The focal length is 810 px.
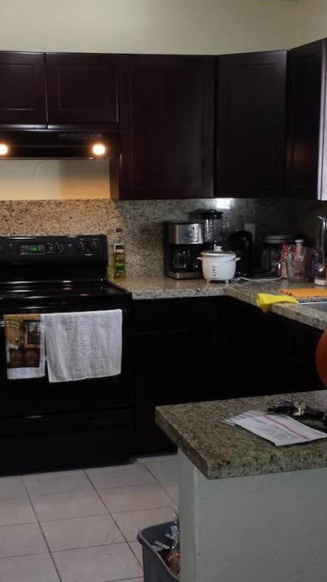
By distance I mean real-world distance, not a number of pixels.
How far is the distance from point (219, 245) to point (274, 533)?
294 centimetres

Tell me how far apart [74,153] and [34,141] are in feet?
0.79

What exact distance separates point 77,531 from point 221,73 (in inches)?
102

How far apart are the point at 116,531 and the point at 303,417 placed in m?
1.66

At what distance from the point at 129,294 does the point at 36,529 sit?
1304 millimetres

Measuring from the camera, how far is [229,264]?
4.53 m

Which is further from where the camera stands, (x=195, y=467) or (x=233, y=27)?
(x=233, y=27)

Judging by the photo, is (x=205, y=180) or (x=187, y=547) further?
(x=205, y=180)

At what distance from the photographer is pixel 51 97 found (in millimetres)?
4342

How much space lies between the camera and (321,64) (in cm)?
411

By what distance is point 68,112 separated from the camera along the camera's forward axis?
4371 millimetres

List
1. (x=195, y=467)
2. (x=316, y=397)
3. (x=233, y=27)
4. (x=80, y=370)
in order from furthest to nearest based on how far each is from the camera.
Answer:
(x=233, y=27)
(x=80, y=370)
(x=316, y=397)
(x=195, y=467)

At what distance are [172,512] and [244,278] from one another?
1.51 meters

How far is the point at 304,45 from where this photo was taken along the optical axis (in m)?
4.35

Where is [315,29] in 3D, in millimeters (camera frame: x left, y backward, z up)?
(-882, -4742, 1511)

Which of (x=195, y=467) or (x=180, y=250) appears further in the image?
(x=180, y=250)

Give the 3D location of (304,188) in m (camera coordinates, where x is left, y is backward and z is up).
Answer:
(-0.75, -4.34, 0.55)

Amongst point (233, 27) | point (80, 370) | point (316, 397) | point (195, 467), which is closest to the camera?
point (195, 467)

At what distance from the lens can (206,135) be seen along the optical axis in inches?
181

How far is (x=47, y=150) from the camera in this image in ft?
14.6

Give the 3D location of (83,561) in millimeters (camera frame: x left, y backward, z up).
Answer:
(315, -3150, -1070)

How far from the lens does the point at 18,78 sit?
14.1 ft

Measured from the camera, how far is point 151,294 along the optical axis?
4257mm
